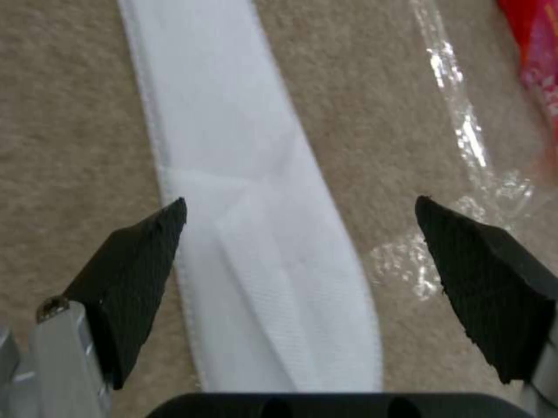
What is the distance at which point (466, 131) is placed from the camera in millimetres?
293

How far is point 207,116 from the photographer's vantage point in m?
0.175

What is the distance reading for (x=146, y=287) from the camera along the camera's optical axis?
0.085 metres

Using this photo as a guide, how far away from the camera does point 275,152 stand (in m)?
0.193

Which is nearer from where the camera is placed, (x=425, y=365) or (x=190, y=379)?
(x=190, y=379)

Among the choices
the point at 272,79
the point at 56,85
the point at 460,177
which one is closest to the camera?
the point at 56,85

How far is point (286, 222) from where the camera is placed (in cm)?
18.7

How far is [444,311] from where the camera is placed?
0.744 ft

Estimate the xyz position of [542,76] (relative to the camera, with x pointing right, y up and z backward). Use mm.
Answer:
(332, 126, -358)

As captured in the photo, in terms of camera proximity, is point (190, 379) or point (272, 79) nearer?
point (190, 379)

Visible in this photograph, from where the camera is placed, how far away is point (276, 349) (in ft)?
0.531

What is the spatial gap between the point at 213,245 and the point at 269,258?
36mm

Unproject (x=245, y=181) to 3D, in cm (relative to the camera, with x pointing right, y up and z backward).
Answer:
(-2.2, 1.3, -17.9)

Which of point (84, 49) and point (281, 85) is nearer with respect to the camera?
point (84, 49)

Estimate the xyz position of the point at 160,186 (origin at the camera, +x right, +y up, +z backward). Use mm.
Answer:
(-64, 9, -153)

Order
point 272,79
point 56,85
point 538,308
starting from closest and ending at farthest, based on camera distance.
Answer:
point 538,308
point 56,85
point 272,79

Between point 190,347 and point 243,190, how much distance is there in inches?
2.91

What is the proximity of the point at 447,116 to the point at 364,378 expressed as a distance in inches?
8.55

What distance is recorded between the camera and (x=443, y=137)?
0.275m

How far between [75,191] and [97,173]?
1.2cm

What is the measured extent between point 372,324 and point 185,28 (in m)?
0.190

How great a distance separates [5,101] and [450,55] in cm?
37.2

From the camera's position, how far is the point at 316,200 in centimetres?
19.9
